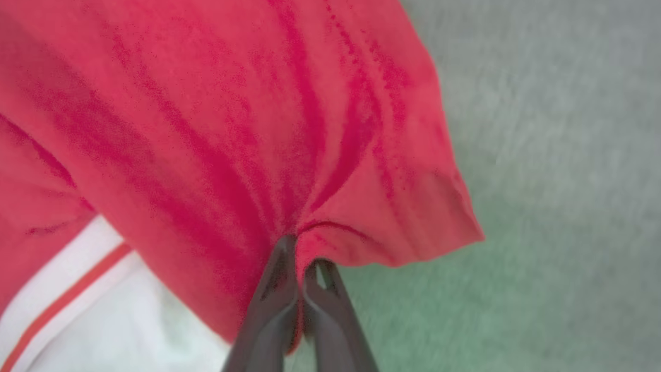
the point at column 649, row 342 camera distance (inches) = 5
real distance the point at column 649, row 342 to the point at column 36, row 18 (inches) = 8
measured depth of the point at column 411, row 234 (inches) = 4
the point at column 36, row 18 distance to camera (inches) = 4
depth to the point at column 209, row 15 (inches) = 4
